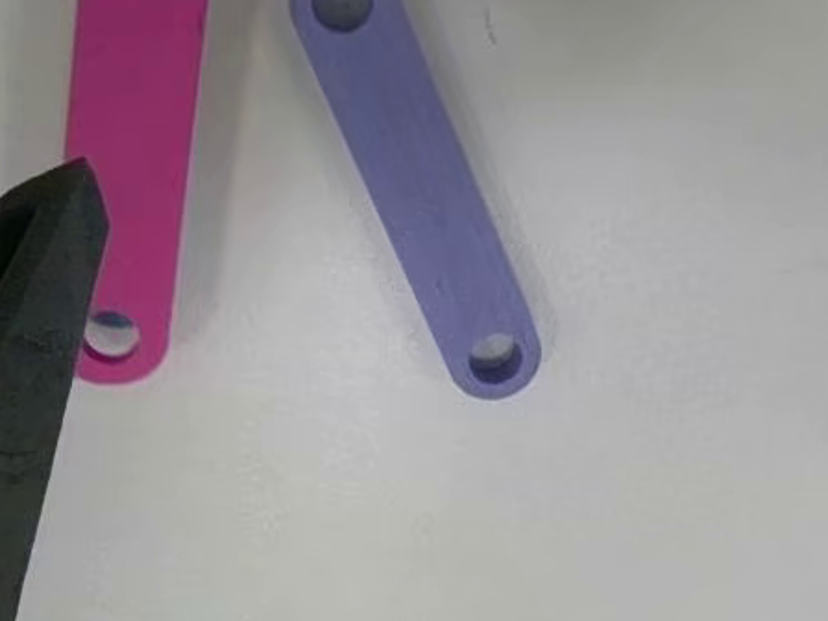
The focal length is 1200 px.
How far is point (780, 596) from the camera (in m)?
0.26
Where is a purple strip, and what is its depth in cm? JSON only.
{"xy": [353, 24], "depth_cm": 20.2}
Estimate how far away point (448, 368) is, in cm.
22.3
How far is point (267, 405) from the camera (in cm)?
22.3
